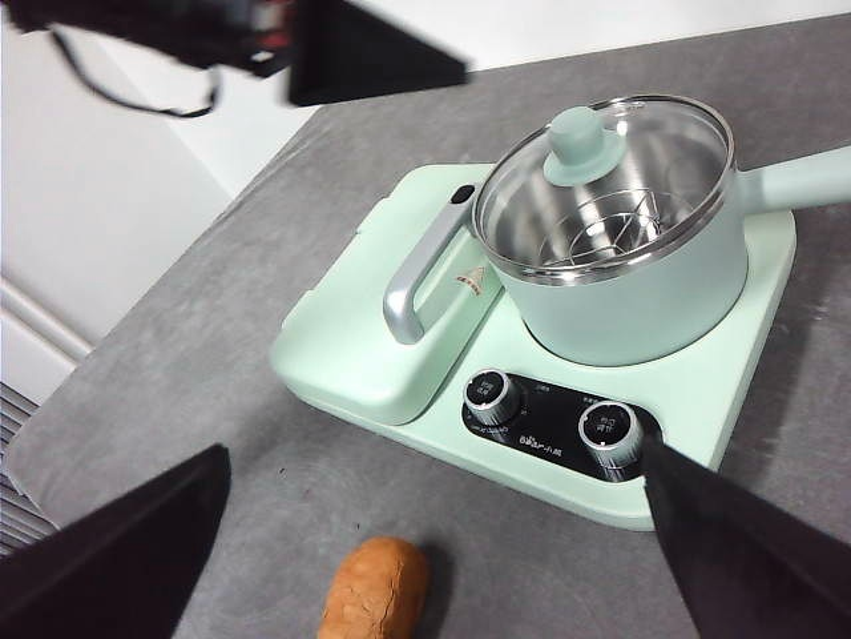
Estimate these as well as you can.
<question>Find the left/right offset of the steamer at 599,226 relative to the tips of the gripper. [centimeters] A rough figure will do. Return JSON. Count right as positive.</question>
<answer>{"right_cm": 11}</answer>
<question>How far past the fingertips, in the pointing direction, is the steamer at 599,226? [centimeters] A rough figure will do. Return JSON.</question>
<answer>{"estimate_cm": 28}</answer>
